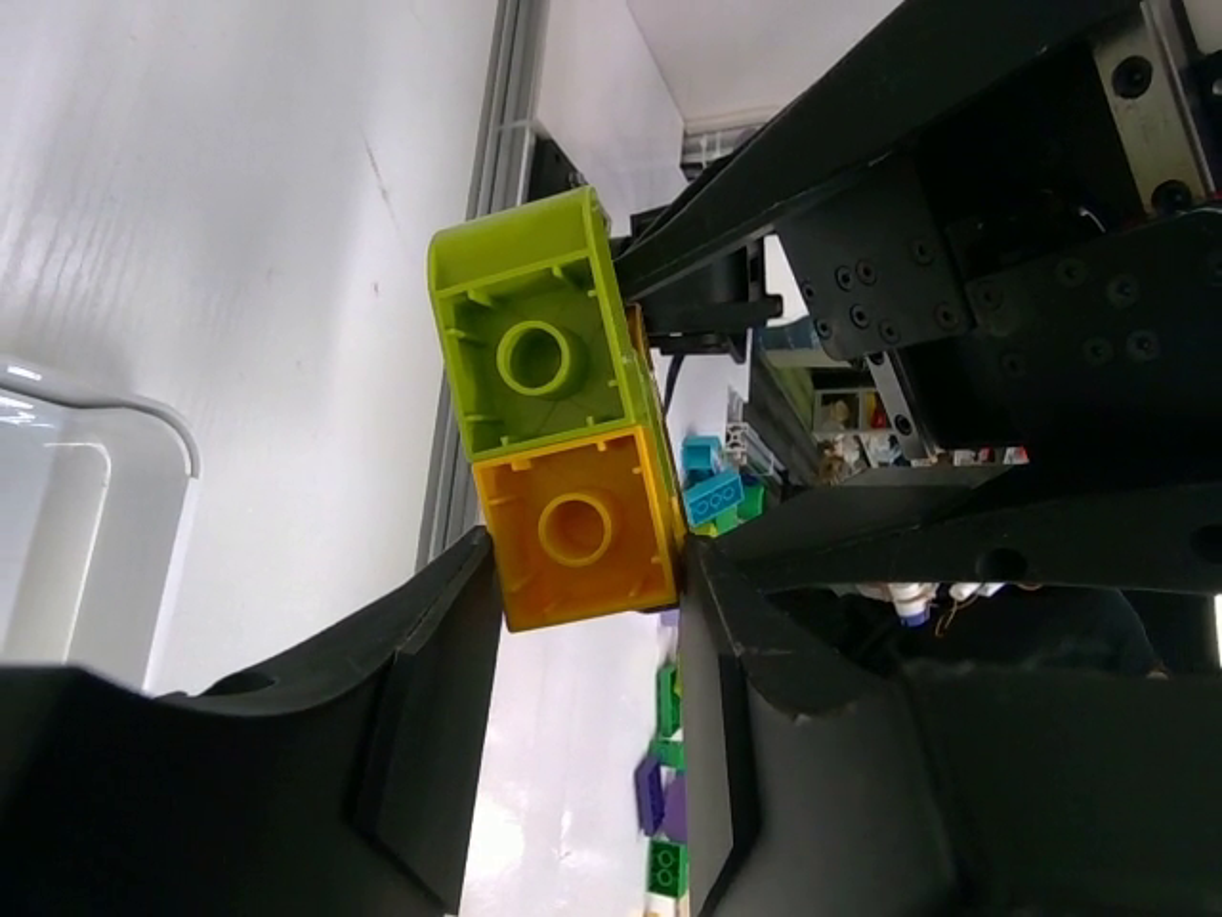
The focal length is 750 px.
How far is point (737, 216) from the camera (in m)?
0.141
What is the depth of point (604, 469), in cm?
13.4
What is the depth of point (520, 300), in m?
0.139
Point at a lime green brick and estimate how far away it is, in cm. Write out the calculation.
Location: (545, 371)
Edge pixels: (444, 347), (622, 303)
Size in the image = sqrt((622 - 444)^2 + (347 - 303)^2) = 183 px
Physical size: about 3.3 cm
Depth = focal length * physical size / size in the image = 750 * 3.3 / 183 = 13.5 cm
